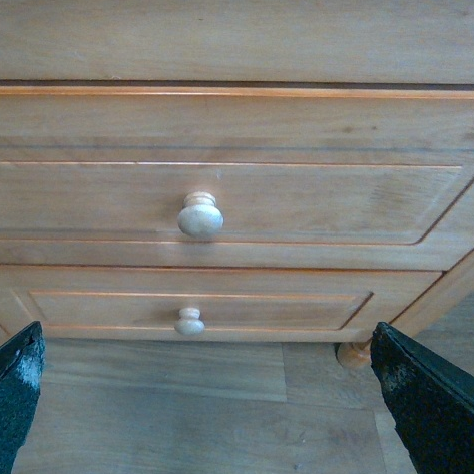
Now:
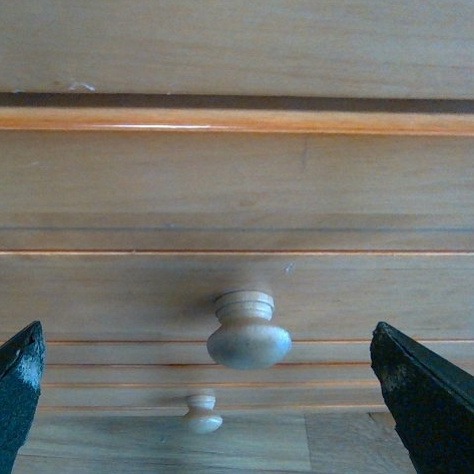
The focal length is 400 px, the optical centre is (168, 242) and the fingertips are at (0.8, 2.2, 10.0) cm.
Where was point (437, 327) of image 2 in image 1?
[323, 227]
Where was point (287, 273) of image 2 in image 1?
[218, 178]
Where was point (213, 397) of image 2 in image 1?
[198, 309]
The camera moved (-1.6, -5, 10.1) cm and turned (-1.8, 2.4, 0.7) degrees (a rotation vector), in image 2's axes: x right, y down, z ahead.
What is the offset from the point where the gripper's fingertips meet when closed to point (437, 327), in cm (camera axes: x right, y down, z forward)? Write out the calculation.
Match in image 1: (323, 227)
Lens distortion: small
Without the rotation = (323, 227) rotated by (1.8, -2.4, -0.7) degrees = (304, 213)
Shift in x = 304 - 437 = -133 px
Pixels from centre = 304 - 168 = 136 px
Depth = (focal length * move right - pixels from centre * move ahead) / shift = (400 * (-1.6) - 136 * 10.1) / (-133) = (-640 - 1373.6) / (-133) = -2013.6 / (-133) = 15.1 cm
Right of the camera = (x - centre x) * depth / focal length = (437 - 168) * 15.1 / 400 = 10.2 cm
Down from the camera = (y - centre y) * depth / focal length = (327 - 242) * 15.1 / 400 = 3.2 cm
From the fingertips = (right, down, depth) - fingertips = (10.2, 3.2, 15.1) - (0.8, 2.2, 10.0) = (9.4, 1.0, 5.1) cm
Is that point where the fingertips would close? no
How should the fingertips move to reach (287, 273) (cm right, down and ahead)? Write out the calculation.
Match in image 1: (218, 178)
Lens distortion: small
Without the rotation = (218, 178) rotated by (1.8, -2.4, -0.7) degrees = (200, 165)
Shift in y = 165 - 273 = -108 px
Pixels from centre = 165 - 242 = -77 px
Depth = (focal length * move down - pixels from centre * move ahead) / shift = (400 * (-5) - (-77) * 10.1) / (-108) = (-2000 - (-777.7)) / (-108) = -1222.3 / (-108) = 11.3 cm
Right of the camera = (x - centre x) * depth / focal length = (287 - 168) * 11.3 / 400 = 3.4 cm
Down from the camera = (y - centre y) * depth / focal length = (273 - 242) * 11.3 / 400 = 0.9 cm
From the fingertips = (right, down, depth) - fingertips = (3.4, 0.9, 11.3) - (0.8, 2.2, 10.0) = (2.6, -1.3, 1.3) cm
Is that point where the fingertips would close? no
